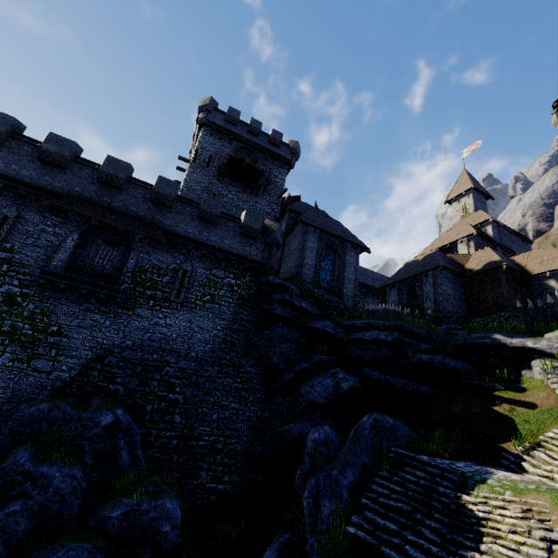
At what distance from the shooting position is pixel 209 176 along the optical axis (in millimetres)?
27047

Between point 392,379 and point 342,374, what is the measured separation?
289 cm

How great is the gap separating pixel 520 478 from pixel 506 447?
9.79ft

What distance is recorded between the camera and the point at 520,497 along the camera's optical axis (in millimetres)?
7719

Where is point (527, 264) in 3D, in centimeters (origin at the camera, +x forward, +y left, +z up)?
(2366, -2103, 122)

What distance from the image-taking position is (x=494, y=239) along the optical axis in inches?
1163

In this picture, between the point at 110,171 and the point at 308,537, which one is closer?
the point at 308,537

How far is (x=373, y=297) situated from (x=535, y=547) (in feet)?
115

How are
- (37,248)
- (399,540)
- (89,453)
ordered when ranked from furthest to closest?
(37,248), (89,453), (399,540)

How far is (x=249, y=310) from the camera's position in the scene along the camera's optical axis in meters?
18.7

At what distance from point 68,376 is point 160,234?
868 centimetres

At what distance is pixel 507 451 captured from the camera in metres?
11.2

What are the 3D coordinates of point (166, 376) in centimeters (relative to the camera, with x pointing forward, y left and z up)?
(1524, 612, -531)

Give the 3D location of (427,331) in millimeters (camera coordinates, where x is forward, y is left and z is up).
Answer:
(17188, -9158, -3250)

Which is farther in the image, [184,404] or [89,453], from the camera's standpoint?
[184,404]

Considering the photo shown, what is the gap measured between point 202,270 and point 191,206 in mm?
4501

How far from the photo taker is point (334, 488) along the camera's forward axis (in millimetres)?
9531

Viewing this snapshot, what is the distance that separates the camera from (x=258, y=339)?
1794 centimetres

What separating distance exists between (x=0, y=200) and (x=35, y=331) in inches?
289

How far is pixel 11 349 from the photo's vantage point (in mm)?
13281

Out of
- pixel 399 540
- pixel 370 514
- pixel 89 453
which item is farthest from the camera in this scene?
pixel 89 453

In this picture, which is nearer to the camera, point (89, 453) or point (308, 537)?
point (308, 537)

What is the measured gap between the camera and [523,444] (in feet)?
36.0
